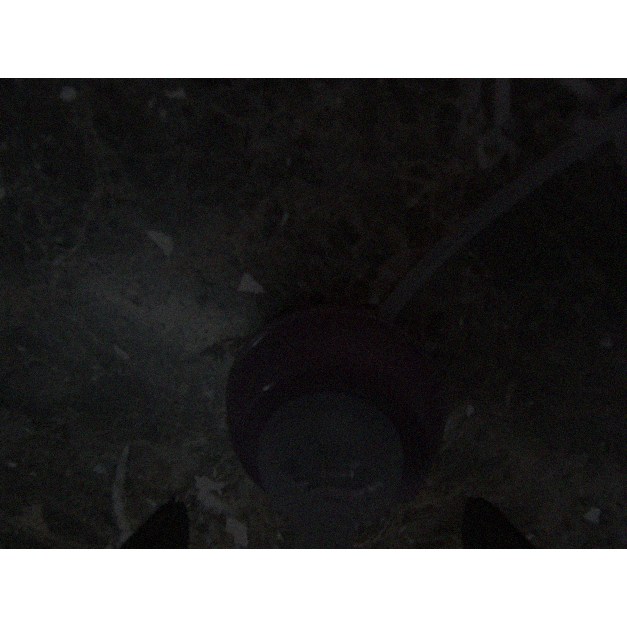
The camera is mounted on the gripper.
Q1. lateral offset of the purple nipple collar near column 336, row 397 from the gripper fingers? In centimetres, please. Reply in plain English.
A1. 0.4 cm to the right, approximately.

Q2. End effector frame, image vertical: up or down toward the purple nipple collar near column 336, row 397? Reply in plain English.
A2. Looks like up.

